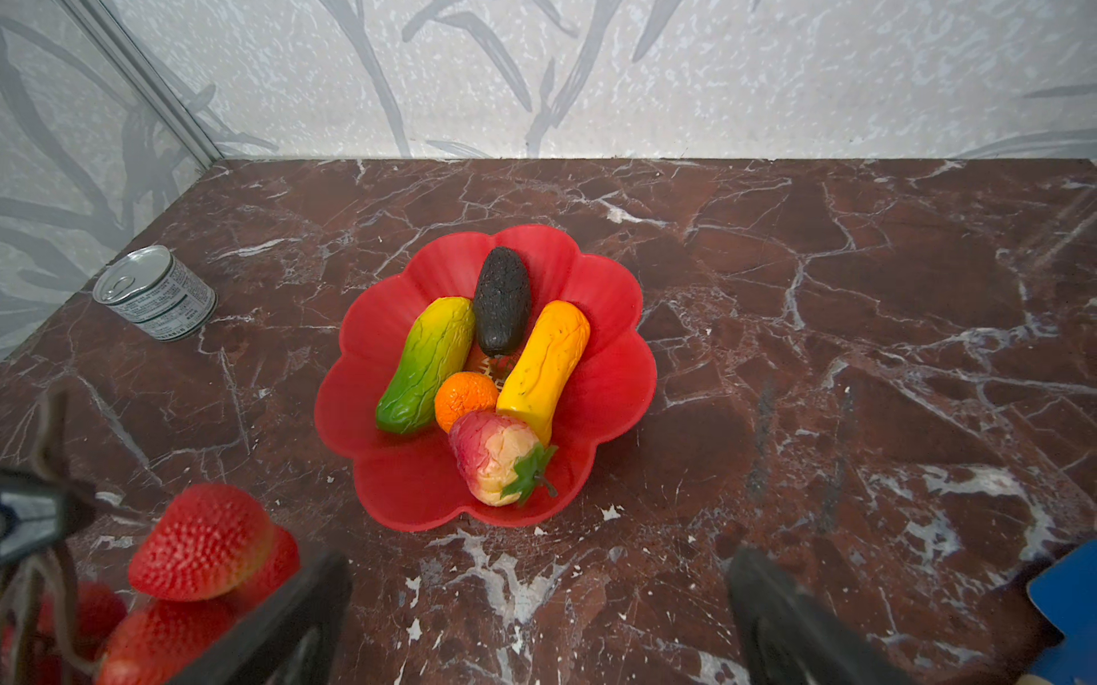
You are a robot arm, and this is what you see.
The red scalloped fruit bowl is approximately 247 mm in width.
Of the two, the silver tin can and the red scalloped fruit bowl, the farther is the silver tin can.
